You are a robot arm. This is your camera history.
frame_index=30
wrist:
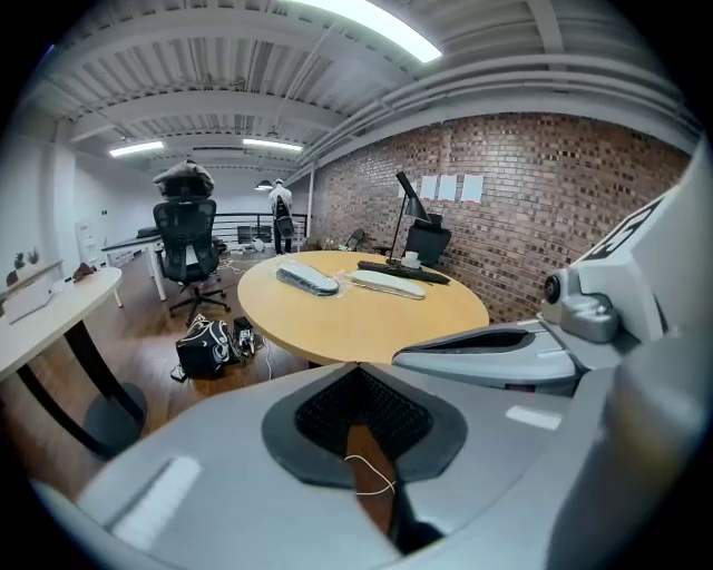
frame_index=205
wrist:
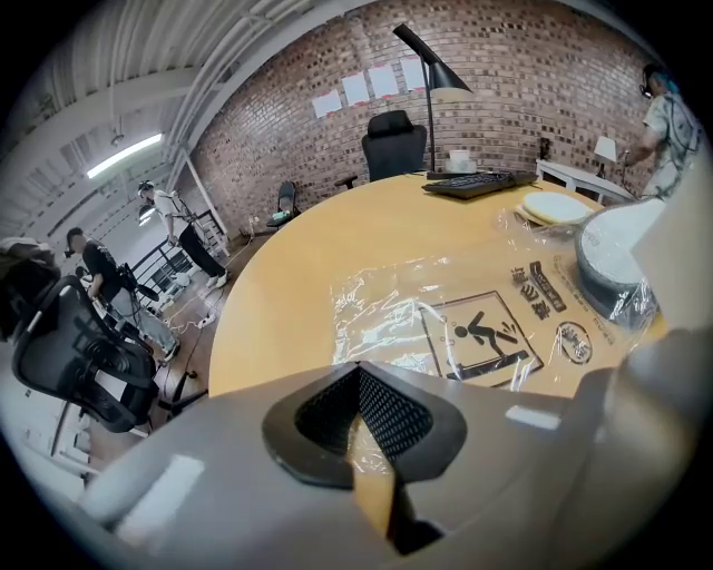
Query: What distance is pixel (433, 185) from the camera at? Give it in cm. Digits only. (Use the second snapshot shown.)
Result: 34
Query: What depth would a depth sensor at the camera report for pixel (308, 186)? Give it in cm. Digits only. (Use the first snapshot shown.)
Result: 472
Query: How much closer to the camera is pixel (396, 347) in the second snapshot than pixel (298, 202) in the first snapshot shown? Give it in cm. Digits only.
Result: 518
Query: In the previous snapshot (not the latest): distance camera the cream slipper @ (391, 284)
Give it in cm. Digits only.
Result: 57
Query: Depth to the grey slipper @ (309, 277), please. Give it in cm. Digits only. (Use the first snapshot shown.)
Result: 54
